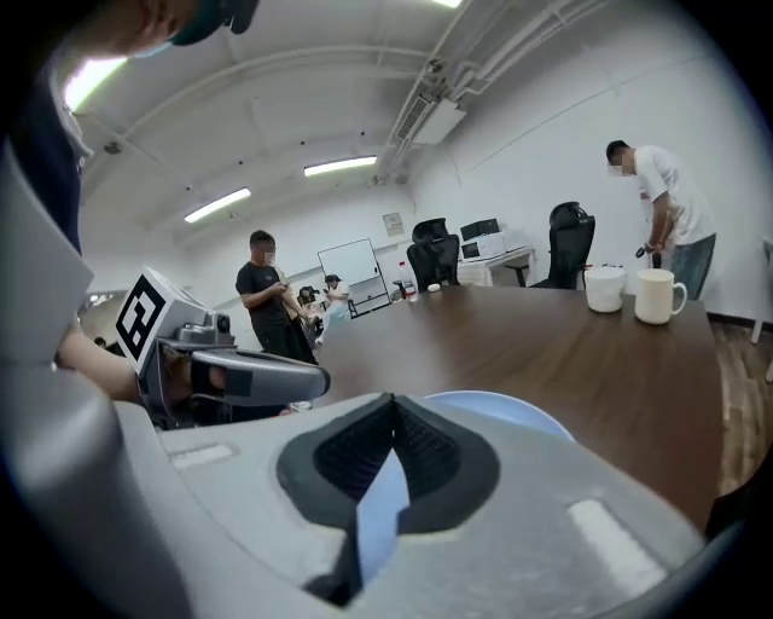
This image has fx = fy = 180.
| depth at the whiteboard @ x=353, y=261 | 4.2 m |
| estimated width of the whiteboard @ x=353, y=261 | 1.2 m |
